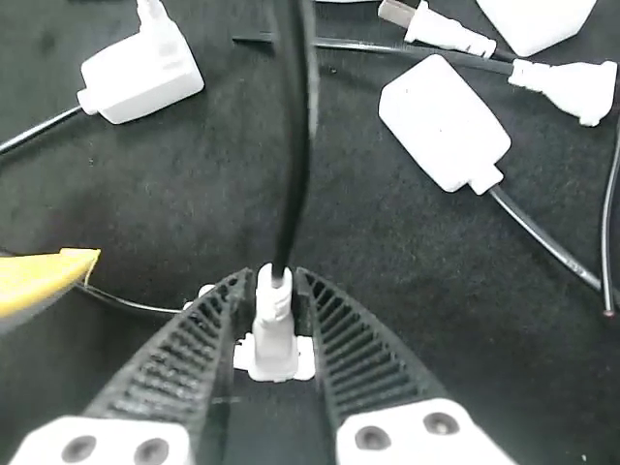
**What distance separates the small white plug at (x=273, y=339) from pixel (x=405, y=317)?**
6.9 centimeters.

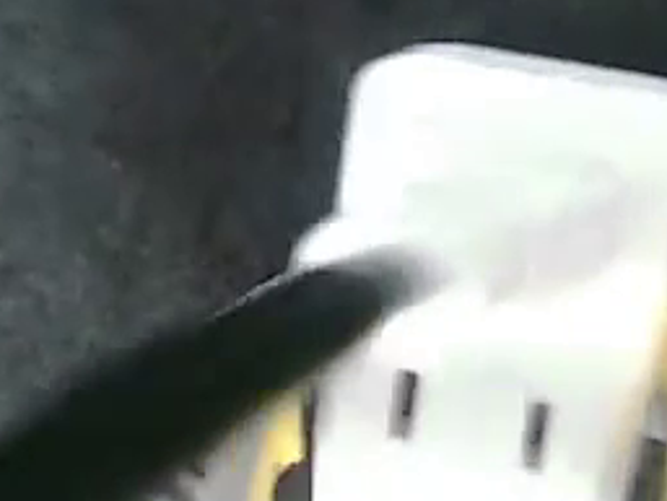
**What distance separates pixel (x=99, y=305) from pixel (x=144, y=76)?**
2.6 centimeters.

